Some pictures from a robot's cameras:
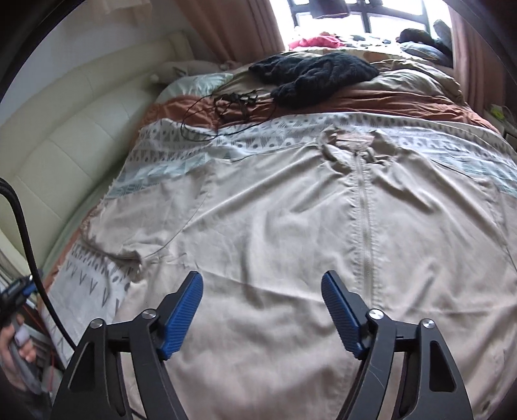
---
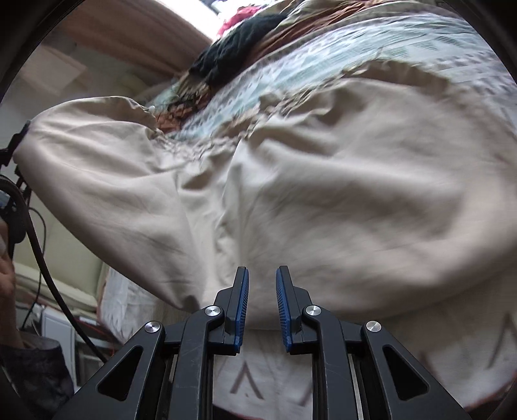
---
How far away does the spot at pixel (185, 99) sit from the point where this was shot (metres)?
0.805m or so.
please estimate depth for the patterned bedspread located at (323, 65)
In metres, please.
Maybe 0.310m.
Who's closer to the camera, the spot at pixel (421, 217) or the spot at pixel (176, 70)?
The spot at pixel (421, 217) sits closer.
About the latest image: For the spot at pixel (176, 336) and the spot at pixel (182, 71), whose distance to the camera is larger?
the spot at pixel (182, 71)
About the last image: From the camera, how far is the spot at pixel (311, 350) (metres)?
Around 0.066m.
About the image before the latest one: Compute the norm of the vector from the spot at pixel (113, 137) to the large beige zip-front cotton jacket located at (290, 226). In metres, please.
0.944m
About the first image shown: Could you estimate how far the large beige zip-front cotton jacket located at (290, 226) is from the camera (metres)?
0.300m from the camera.
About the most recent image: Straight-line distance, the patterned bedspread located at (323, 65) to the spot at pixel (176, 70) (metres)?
It comes to 1.494m.
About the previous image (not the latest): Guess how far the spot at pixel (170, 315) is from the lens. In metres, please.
0.074m.
